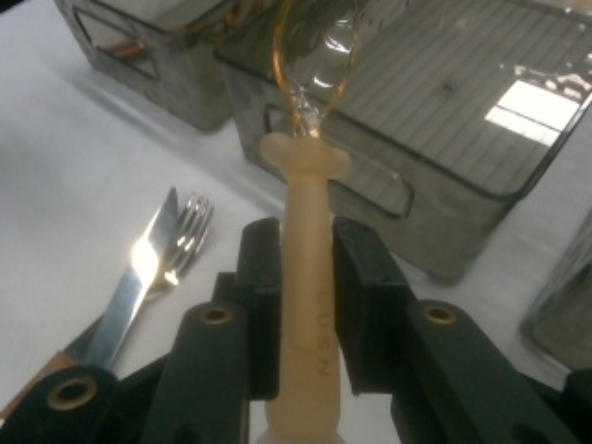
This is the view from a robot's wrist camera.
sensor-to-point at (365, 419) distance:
17.5cm.
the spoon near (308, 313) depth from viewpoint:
8.1cm.
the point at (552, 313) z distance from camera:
16.6cm.
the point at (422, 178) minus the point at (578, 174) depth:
-7.9cm.
